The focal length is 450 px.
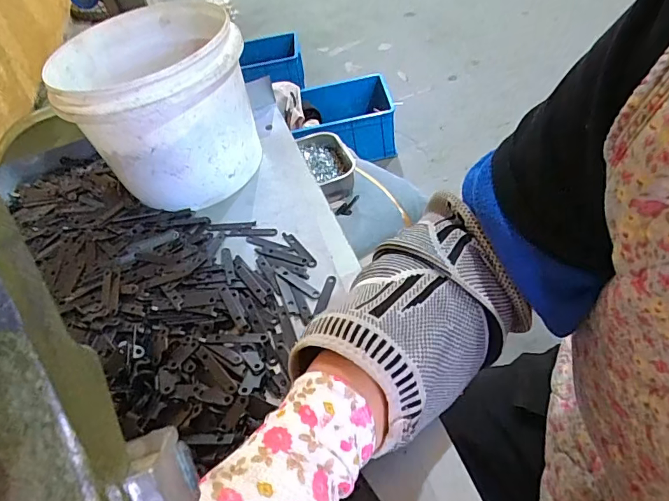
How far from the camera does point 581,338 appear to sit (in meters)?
0.302

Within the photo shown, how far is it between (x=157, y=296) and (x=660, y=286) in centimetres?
35.4

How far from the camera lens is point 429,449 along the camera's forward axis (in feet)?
0.960

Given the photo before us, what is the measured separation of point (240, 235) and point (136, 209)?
0.416 feet

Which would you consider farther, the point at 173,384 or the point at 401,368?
the point at 173,384

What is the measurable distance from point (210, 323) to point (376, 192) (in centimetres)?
51.8

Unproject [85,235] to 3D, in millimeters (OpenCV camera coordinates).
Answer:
(-251, -15, 451)

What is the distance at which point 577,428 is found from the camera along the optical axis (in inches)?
14.71

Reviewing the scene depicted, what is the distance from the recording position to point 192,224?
0.467m

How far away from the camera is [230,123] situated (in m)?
0.452

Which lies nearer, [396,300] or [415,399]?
[415,399]

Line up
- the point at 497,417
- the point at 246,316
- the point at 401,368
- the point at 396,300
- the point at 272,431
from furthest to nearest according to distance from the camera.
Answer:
the point at 497,417, the point at 246,316, the point at 396,300, the point at 401,368, the point at 272,431

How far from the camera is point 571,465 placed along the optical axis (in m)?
0.363

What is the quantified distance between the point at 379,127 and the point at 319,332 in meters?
1.533

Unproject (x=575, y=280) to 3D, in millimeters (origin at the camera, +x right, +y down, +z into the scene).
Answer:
(146, 18, 282)

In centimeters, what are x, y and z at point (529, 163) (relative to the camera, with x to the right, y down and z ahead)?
(12.1, -5.4, 28.5)

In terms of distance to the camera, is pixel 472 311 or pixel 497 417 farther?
pixel 497 417

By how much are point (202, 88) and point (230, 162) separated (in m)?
0.096

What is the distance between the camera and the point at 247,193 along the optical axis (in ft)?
1.632

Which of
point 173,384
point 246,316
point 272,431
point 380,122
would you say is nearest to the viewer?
point 272,431

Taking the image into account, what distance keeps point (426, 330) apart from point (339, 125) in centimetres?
147.8

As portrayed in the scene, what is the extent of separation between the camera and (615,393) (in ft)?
0.851

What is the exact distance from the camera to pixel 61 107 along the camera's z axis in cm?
39.5
